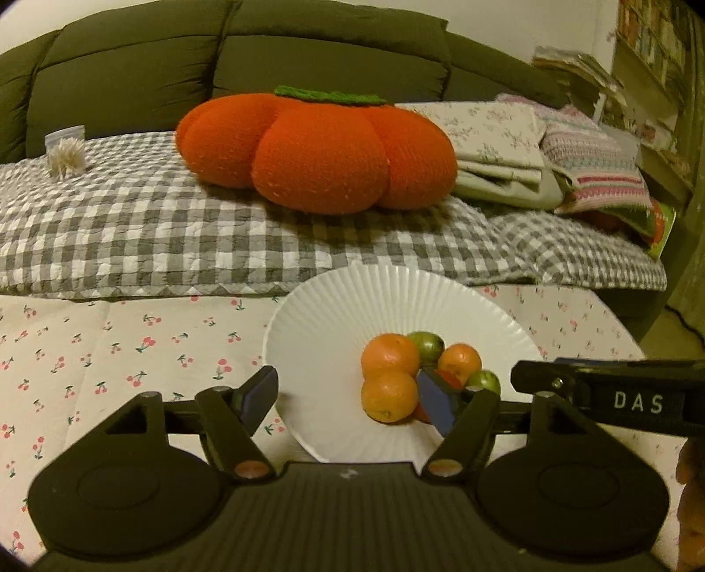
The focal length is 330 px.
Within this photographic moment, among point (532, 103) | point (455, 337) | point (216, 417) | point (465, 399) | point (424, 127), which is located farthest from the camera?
point (532, 103)

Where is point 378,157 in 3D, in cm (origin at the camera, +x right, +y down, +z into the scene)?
(2.9, -13.1, 29.2)

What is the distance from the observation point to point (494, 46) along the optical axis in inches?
33.93

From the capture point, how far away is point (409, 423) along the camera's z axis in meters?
0.209

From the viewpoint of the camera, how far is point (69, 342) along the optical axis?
0.680 feet

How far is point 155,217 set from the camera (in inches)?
10.83

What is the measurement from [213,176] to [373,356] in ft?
0.766

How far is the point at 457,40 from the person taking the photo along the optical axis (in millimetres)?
694

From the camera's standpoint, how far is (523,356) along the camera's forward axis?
23.9 cm

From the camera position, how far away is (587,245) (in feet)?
1.509

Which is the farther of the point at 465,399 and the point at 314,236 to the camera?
the point at 314,236

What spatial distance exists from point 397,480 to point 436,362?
0.191 meters

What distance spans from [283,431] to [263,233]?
0.184 m

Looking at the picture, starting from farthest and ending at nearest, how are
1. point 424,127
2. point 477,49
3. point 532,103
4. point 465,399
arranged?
point 477,49 → point 532,103 → point 424,127 → point 465,399

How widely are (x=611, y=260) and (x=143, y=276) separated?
707 mm

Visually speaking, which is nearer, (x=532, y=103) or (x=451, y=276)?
(x=451, y=276)

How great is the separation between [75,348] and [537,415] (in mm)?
312

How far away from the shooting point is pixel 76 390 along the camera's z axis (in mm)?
177

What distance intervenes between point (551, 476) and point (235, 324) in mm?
250

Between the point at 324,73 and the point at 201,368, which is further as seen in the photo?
the point at 324,73

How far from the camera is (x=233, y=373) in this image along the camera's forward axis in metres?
0.223

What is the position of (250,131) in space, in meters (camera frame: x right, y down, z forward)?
(-0.092, -0.155, 0.271)

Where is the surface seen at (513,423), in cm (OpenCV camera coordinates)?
(5.0, 3.9, 8.6)
